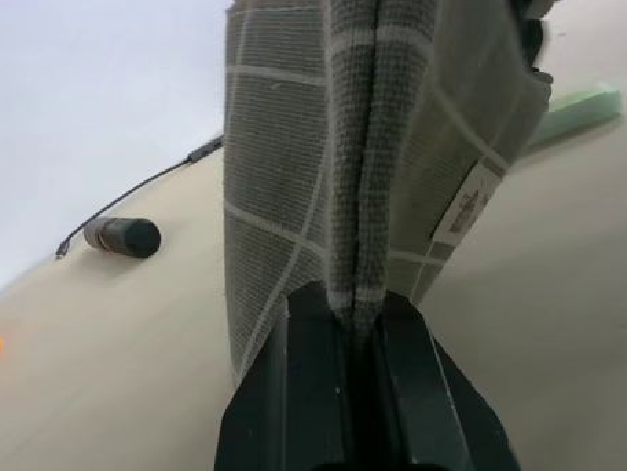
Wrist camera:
<question>Which sits in front relative to the camera, the surface at (283,123) or the light-green highlighter located at (576,112)?</question>
<answer>The surface at (283,123) is closer to the camera.</answer>
